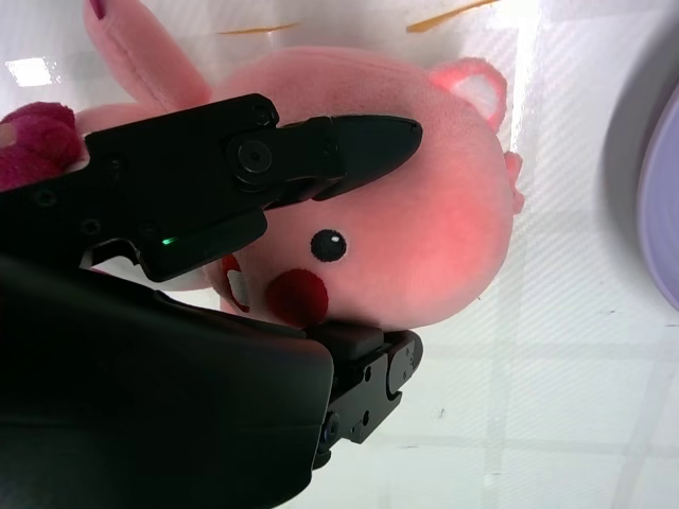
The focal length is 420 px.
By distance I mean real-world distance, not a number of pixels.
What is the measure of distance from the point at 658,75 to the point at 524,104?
2.02 inches

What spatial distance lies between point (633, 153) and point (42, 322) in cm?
22.1

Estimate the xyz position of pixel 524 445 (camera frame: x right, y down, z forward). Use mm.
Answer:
(128, 132, 291)

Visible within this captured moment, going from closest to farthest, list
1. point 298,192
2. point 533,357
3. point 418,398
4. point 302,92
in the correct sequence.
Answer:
1. point 298,192
2. point 302,92
3. point 533,357
4. point 418,398

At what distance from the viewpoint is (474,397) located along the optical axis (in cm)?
27.5

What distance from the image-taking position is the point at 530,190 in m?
0.201

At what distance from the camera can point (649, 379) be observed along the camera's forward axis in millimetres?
245

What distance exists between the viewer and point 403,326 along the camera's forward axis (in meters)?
0.136

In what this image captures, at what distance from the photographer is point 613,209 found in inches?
7.84

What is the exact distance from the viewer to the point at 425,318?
0.446 feet

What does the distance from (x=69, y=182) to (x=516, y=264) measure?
208 millimetres

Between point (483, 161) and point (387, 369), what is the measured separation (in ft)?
0.225

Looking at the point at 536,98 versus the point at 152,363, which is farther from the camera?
the point at 536,98

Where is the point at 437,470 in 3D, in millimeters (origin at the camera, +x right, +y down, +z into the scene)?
(73, 164, 320)

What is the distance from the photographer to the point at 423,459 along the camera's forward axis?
12.44 inches

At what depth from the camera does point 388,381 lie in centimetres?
12.6

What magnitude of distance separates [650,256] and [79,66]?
28.8cm

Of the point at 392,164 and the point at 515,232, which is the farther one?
the point at 515,232

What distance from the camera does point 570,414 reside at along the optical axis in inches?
10.62

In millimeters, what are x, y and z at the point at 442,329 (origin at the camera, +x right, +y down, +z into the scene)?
(60, 43, 251)

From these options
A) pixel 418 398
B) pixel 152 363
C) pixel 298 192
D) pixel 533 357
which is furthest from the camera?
pixel 418 398

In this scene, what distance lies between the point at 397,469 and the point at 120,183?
0.324 meters

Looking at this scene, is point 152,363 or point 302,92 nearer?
point 152,363
